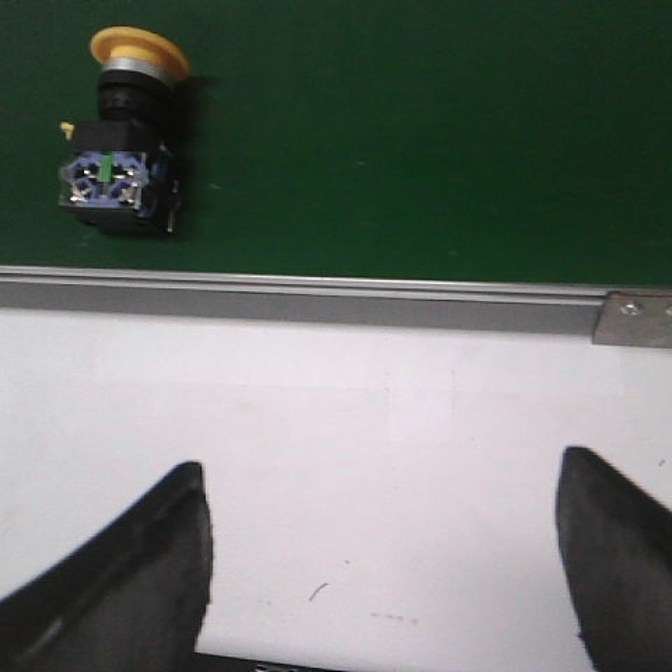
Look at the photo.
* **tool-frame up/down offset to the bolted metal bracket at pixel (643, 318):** 23 mm down.
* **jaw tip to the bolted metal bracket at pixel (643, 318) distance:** 185 mm.
